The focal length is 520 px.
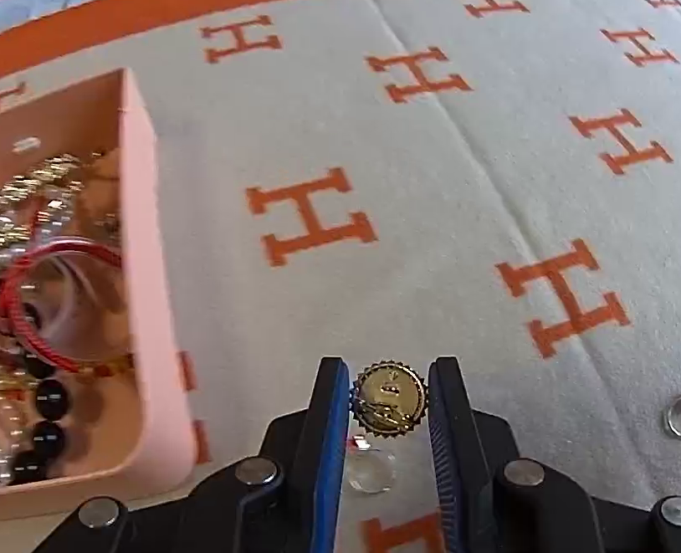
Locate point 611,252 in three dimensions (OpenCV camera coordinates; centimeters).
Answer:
(12.1, -1.0, 20.8)

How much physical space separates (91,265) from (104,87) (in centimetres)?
8.4

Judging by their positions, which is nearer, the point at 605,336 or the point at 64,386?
the point at 64,386

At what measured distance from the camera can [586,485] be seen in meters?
0.16

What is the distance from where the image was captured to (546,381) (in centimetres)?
18.1

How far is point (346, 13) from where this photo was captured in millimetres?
302

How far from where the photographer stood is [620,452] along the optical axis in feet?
0.54

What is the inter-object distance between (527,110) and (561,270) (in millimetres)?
100

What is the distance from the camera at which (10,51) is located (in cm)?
31.2

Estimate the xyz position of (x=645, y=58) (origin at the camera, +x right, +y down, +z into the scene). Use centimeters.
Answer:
(20.6, -14.6, 28.2)

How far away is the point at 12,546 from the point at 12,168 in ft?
0.60

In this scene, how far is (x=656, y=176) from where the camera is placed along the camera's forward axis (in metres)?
0.23

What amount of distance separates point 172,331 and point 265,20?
21.6cm

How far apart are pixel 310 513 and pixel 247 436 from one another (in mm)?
106

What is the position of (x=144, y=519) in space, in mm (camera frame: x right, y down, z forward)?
(-33, 41, 75)

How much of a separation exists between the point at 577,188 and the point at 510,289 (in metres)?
0.07

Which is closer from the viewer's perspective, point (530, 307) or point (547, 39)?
point (530, 307)

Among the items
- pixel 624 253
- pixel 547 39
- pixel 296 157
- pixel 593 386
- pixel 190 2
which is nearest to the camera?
pixel 593 386

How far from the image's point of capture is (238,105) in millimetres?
260

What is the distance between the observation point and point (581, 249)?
209 mm

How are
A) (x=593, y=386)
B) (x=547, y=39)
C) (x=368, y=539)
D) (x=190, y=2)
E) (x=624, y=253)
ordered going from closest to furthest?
(x=368, y=539) < (x=593, y=386) < (x=624, y=253) < (x=547, y=39) < (x=190, y=2)

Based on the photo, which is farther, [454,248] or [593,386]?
[454,248]

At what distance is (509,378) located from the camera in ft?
0.60
